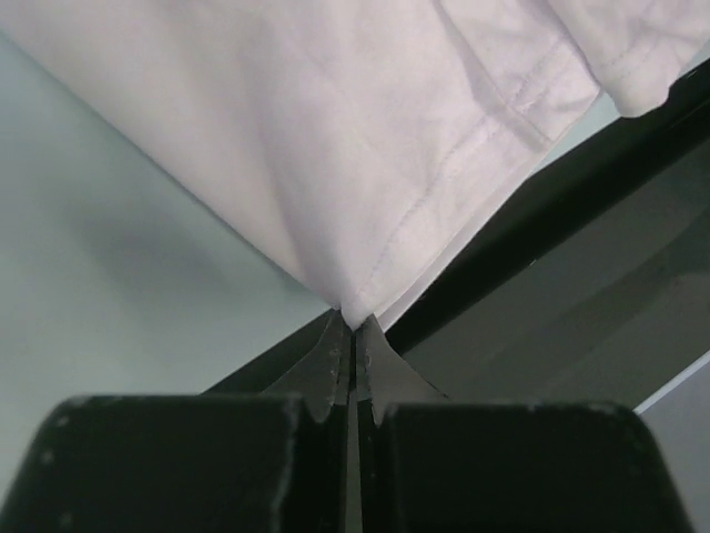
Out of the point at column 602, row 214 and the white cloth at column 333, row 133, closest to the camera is the white cloth at column 333, row 133.
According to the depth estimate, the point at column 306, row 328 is 16 centimetres from the camera.
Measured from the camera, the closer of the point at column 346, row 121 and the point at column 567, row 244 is the point at column 346, row 121.
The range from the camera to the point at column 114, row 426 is 3 centimetres.
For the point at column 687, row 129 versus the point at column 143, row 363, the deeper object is the point at column 687, row 129.
